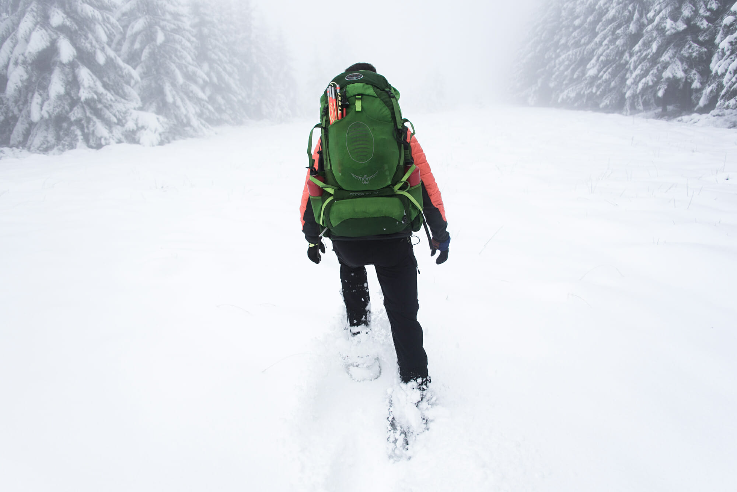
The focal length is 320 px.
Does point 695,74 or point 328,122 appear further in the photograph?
point 695,74

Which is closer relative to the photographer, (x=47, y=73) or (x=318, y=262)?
(x=318, y=262)

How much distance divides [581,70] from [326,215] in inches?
1232

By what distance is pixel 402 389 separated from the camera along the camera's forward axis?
7.29ft

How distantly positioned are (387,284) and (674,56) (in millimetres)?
19392

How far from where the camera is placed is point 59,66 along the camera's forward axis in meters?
12.2

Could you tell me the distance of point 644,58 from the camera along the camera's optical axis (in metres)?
15.4

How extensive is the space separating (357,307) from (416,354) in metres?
0.68

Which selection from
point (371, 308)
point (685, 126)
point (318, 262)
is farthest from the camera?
point (685, 126)

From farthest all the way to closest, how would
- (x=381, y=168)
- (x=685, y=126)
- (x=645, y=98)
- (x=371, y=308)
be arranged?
1. (x=645, y=98)
2. (x=685, y=126)
3. (x=371, y=308)
4. (x=381, y=168)

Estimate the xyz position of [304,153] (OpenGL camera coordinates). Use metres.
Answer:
(-2.37, 3.47, -11.77)

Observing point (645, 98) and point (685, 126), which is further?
point (645, 98)

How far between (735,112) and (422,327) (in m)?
15.6

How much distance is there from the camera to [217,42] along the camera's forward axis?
24.5m

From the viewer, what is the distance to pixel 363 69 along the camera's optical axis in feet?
6.92

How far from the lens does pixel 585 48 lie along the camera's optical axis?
75.7 ft

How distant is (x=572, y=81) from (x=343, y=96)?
32.7 metres

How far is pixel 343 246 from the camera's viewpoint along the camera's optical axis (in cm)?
192

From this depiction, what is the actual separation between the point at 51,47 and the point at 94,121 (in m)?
2.82

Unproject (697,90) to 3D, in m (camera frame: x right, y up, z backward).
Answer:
(14.46, 6.84, -13.84)

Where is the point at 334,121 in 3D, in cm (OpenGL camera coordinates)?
(-19, 70, -178)

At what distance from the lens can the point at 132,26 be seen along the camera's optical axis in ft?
55.8

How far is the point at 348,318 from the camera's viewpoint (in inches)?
106
